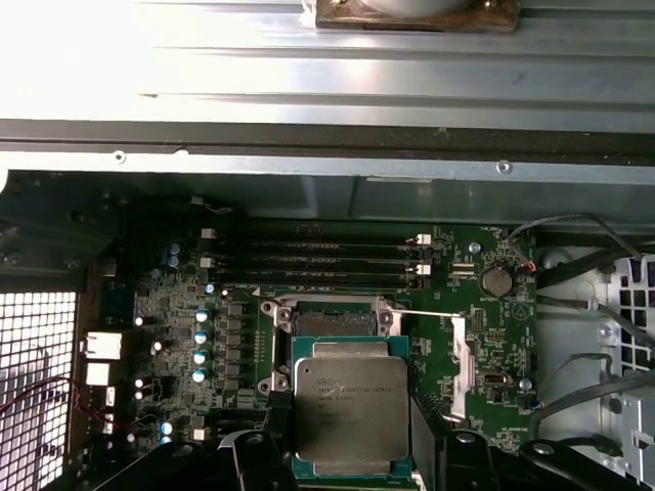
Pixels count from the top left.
[INFO] more remote of the point at (455, 153) and the point at (98, 341): point at (98, 341)
[INFO] more remote of the cpu at (350, 404) and the point at (192, 37): point at (192, 37)
[INFO] more remote of the point at (71, 158) and the point at (594, 258): point at (594, 258)
[INFO] the point at (134, 429) depth estimate (millimetres): 277
[INFO] depth at the point at (529, 416) (millimetres): 278
